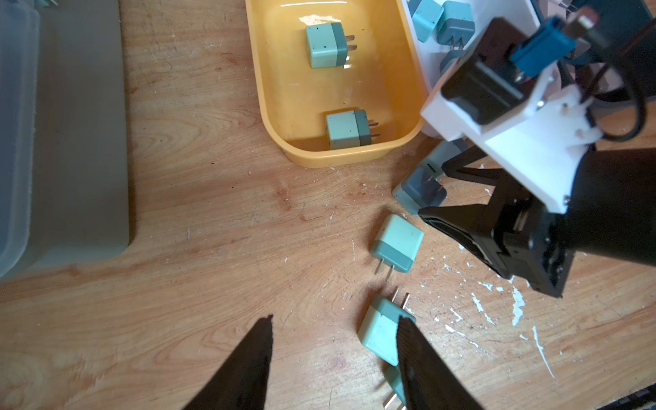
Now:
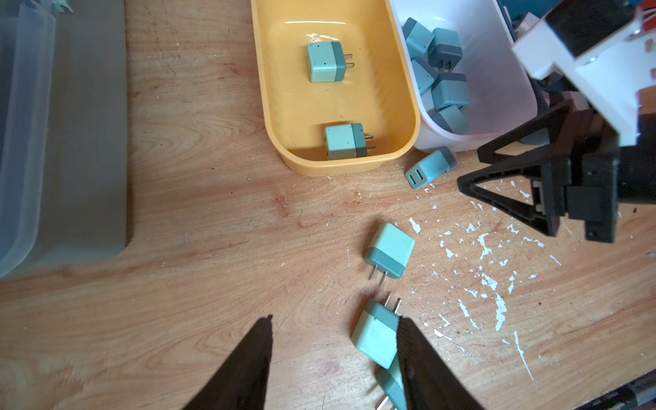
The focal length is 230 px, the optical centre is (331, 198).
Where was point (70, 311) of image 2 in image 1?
[80, 308]
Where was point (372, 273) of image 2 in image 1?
[379, 267]
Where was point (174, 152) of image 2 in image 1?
[174, 148]
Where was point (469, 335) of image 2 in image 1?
[483, 330]
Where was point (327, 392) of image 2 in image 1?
[334, 388]
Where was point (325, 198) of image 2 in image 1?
[329, 190]
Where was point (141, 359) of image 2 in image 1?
[149, 354]
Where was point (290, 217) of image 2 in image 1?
[293, 211]
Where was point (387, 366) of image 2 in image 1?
[395, 363]
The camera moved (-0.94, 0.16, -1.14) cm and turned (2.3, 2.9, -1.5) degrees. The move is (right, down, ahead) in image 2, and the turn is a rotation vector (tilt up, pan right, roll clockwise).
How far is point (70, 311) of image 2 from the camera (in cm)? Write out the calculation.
Match in image 1: (80, 308)
Lens distortion: small
With the camera's turn undone = (80, 308) rotated by (-2.3, -2.9, 1.5) degrees = (44, 319)
Parallax in x = 44 − 70 = -26 px
Pixels from centre = 44 − 331 = -287 px
Depth = (focal length × move right − pixels from centre × move ahead) ÷ parallax = (230 × (-0.94) − (-287) × (-1.14)) ÷ (-26) = (-216.2 − 327.18) ÷ (-26) = -543.38 ÷ (-26) = 20.9 cm
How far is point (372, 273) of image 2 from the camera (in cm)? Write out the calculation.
Match in image 1: (379, 267)
Lens distortion: small
With the camera's turn undone = (379, 267) rotated by (-2.3, -2.9, 1.5) degrees = (366, 278)
Parallax in x = 366 − 372 = -6 px, too small to triangulate
Depth by eye ≈ 25.9 cm
